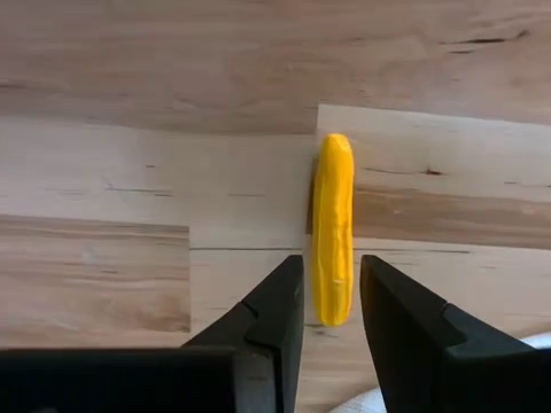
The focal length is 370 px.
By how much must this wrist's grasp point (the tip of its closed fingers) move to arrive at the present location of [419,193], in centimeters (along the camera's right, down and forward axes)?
(3.2, -2.5, 2.0)

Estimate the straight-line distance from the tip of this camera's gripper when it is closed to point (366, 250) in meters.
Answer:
0.03

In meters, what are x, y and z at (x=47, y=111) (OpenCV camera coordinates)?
(-0.072, -0.030, 0.123)

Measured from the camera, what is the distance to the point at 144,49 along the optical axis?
116 mm

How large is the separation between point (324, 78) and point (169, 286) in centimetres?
9.3

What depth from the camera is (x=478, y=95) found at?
11.6cm

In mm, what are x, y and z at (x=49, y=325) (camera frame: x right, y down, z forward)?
(-87, 46, 149)

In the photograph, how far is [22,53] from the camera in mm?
118

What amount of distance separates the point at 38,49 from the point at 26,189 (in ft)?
0.15

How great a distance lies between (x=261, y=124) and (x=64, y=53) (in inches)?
2.46

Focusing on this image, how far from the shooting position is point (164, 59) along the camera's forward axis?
0.12 metres

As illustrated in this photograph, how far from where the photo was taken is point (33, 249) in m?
0.14

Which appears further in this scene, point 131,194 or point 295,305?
point 131,194

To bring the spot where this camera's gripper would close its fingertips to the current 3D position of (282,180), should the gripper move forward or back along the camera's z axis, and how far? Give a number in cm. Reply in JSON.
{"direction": "forward", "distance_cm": 2.0}

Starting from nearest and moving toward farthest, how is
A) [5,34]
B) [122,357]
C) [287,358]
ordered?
[122,357] → [287,358] → [5,34]

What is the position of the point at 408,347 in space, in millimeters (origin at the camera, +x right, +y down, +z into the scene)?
(25, 27, 68)

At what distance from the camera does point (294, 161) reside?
0.413 feet

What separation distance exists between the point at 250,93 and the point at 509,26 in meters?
0.08

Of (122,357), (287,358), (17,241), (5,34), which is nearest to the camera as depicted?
(122,357)

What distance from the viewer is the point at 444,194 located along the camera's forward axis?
12.8 centimetres

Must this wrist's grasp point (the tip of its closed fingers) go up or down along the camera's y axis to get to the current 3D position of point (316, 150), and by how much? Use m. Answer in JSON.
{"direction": "up", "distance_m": 0.039}

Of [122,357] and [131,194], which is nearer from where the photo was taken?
[122,357]

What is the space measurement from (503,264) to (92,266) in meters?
0.15

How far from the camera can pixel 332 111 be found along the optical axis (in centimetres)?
12.0

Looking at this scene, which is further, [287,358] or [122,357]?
[287,358]

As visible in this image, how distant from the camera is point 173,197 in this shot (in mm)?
131

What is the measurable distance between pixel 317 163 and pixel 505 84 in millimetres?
66
